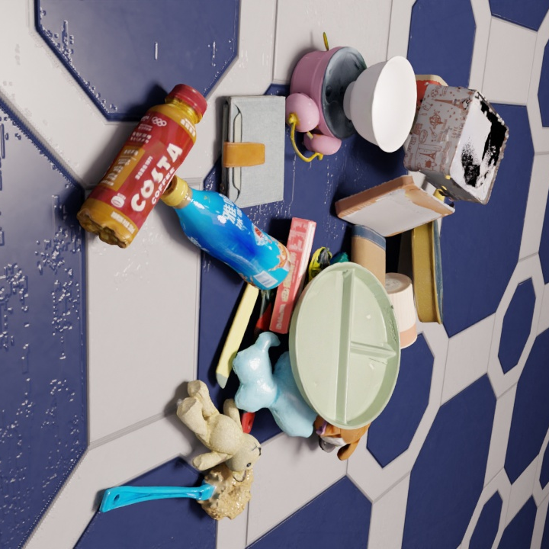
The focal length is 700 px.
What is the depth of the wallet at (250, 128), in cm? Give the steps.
Endpoints: (255, 95), (252, 206)
Physical span ≈ 13.3 cm
Span in the image = √((255 - 252)² + (206 - 95)²) = 111 px
Distance from the camera = focal length × physical span / span in the image = 700 × 13.3 / 111 = 83.9 cm
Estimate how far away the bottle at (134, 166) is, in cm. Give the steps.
Endpoints: (196, 90), (99, 237)
Physical span ≈ 17.6 cm
Span in the image = √((196 - 99)² + (237 - 90)²) = 176 px
Distance from the camera = focal length × physical span / span in the image = 700 × 17.6 / 176 = 70.0 cm
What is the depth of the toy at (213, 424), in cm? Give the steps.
Endpoints: (187, 384), (244, 475)
Physical span ≈ 13.5 cm
Span in the image = √((244 - 187)² + (475 - 384)²) = 107 px
Distance from the camera = focal length × physical span / span in the image = 700 × 13.5 / 107 = 88.3 cm
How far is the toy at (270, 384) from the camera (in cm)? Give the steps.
Endpoints: (259, 334), (308, 437)
Physical span ≈ 15.3 cm
Span in the image = √((308 - 259)² + (437 - 334)²) = 114 px
Distance from the camera = focal length × physical span / span in the image = 700 × 15.3 / 114 = 93.9 cm
